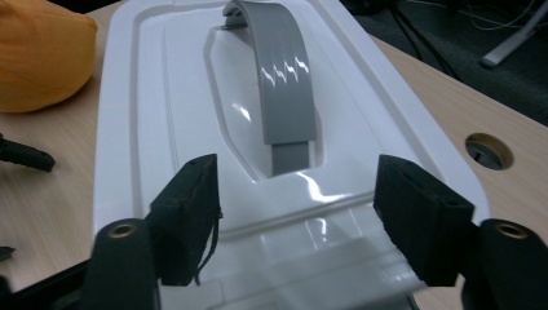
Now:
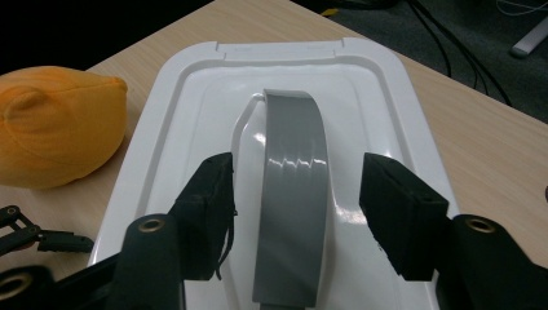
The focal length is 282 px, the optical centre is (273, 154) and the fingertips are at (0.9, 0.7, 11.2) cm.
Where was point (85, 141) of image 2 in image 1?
[51, 63]
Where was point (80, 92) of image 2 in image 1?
[49, 17]
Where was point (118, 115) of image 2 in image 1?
[86, 49]
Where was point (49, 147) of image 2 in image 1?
[14, 60]
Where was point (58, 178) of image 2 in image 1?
[23, 98]
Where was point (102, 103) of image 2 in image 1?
[70, 33]
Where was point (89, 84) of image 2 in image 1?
[59, 13]
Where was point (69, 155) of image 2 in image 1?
[33, 73]
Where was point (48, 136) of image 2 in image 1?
[13, 48]
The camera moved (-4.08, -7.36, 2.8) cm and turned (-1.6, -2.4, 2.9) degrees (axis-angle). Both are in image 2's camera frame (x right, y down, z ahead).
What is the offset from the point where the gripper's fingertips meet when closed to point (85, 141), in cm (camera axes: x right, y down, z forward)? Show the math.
Same point in image 1: (51, 63)
Lens distortion: small
With the camera's turn undone = (51, 63) rotated by (1.6, 2.4, -2.9) degrees = (63, 68)
Shift in y = 68 − 141 = -73 px
Pixels from centre = 68 − 154 = -86 px
Depth = (focal length × move down − pixels from centre × move ahead) / shift = (282 × (-7.36) − (-86) × 2.8) / (-73) = (-2075.52 − (-240.8)) / (-73) = -1834.72 / (-73) = 25.1 cm
Right of the camera = (x − centre x) × depth / focal length = (85 − 273) × 25.1 / 282 = -16.7 cm
Down from the camera = (y − centre y) × depth / focal length = (141 − 154) × 25.1 / 282 = -1.2 cm
From the fingertips = (right, down, depth) − fingertips = (-16.7, -1.2, 25.1) − (0.9, 0.7, 11.2) = (-17.6, -1.9, 13.9) cm
Between the fingers? no
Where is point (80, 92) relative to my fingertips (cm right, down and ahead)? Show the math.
Same point in image 1: (49, 17)
Lens distortion: small
With the camera's turn undone = (49, 17) rotated by (1.6, 2.4, -2.9) degrees = (58, 23)
Shift in y = 23 − 92 = -69 px
Pixels from centre = 23 − 154 = -131 px
Depth = (focal length × move down − pixels from centre × move ahead) / shift = (282 × (-7.36) − (-131) × 2.8) / (-69) = (-2075.52 − (-366.8)) / (-69) = -1708.72 / (-69) = 24.8 cm
Right of the camera ≈ -17.1 cm
Down from the camera ≈ -5.6 cm
From the fingertips = (right, down, depth) − fingertips = (-17.1, -5.6, 24.8) − (0.9, 0.7, 11.2) = (-18.0, -6.3, 13.6) cm
Between the fingers? no
